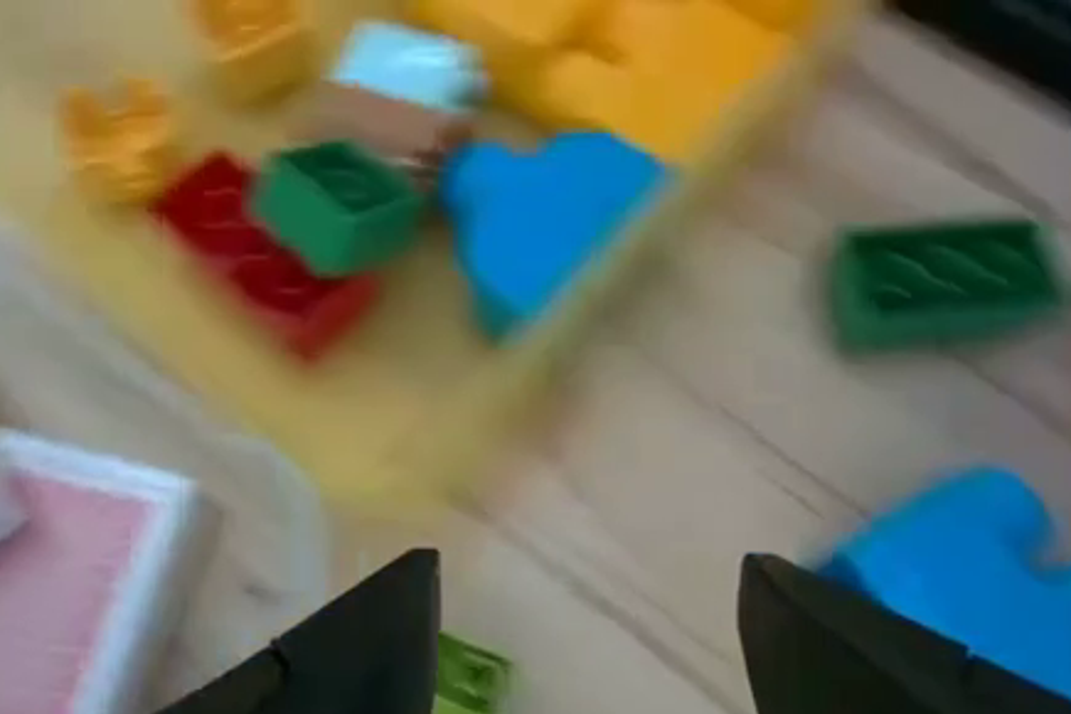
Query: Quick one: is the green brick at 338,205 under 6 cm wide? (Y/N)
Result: Y
